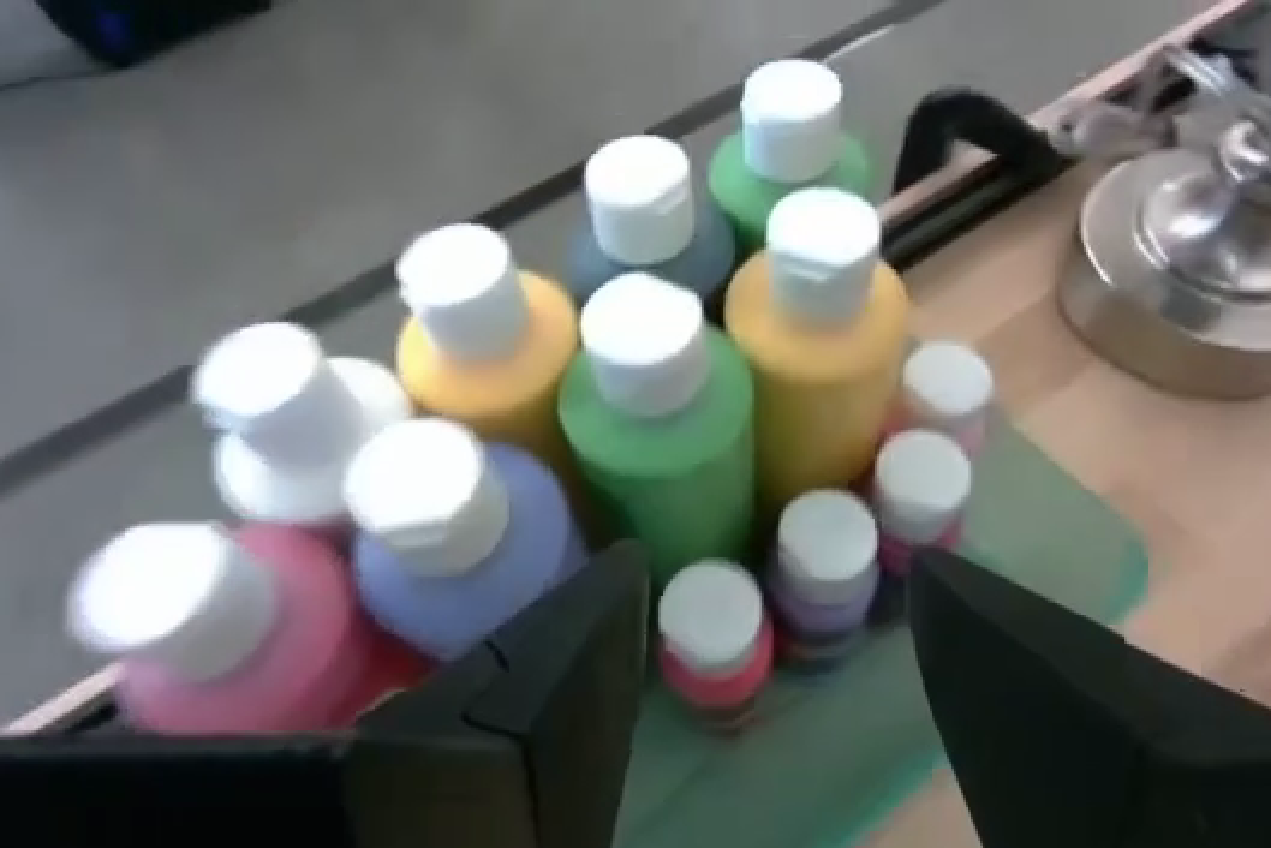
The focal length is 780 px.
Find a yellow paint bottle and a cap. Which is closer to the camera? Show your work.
Yellow paint bottle: at (815, 313), depth ~ 19.9 cm
Cap: at (176, 592), depth ~ 14.7 cm
Compare the depths: 14.7 < 19.9
Closer: cap
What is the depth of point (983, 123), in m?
0.408
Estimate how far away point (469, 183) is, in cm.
173.6
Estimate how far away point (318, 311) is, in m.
1.566
